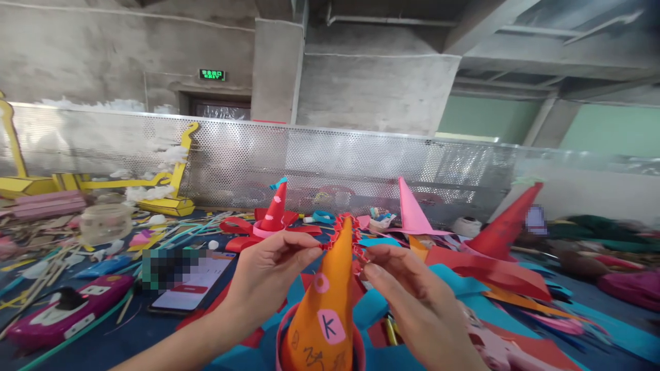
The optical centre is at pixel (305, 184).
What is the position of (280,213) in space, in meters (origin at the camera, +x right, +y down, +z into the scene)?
(-0.077, 0.121, 0.508)

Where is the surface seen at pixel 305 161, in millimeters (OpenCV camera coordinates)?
(4, -135, 739)

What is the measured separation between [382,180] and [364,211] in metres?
0.209

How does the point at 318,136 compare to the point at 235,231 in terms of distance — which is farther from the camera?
the point at 318,136

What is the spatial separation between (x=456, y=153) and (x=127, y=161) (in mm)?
1358

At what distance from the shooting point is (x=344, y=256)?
6.91 inches

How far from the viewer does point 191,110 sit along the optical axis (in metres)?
2.222

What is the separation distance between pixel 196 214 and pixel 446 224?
109.3 cm

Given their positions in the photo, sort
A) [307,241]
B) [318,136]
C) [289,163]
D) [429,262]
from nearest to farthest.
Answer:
[307,241] → [429,262] → [318,136] → [289,163]

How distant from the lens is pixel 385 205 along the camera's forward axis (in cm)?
75.2

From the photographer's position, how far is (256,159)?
74.7cm

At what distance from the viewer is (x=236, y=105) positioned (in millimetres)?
2127

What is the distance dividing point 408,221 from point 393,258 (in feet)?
1.550

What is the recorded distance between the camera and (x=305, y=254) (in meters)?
0.174

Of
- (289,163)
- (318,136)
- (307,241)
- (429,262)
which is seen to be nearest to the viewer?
(307,241)

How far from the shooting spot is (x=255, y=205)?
0.788 meters

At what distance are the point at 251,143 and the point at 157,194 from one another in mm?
443

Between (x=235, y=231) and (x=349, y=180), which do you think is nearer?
(x=235, y=231)

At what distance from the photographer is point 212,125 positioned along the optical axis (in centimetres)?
65.1

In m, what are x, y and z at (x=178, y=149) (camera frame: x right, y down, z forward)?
(-0.454, -0.165, 0.582)

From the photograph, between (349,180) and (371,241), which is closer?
(371,241)

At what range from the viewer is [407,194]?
0.613 meters

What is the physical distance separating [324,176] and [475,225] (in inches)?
26.12
